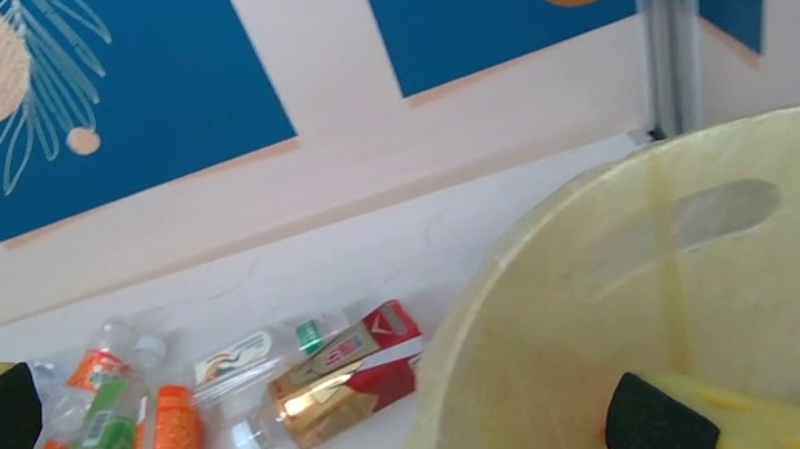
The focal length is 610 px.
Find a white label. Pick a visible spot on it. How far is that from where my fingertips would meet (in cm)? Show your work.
Where the fingertips would meet: pixel (322, 394), depth ~ 9.4 cm
White label: pixel (252, 347), depth ~ 55.8 cm
Ahead = object depth - fingertip depth = 55.8 - 9.4 = 46.4 cm
Right of the fingertips ~ -5.7 cm
Down from the fingertips ~ 12.3 cm
Total distance = sqrt(ahead**2 + right**2 + down**2) = sqrt(46.4**2 + (-5.7)**2 + 12.3**2) = 48.3 cm
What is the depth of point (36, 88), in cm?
64.5
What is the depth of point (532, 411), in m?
0.223
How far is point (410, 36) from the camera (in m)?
0.620
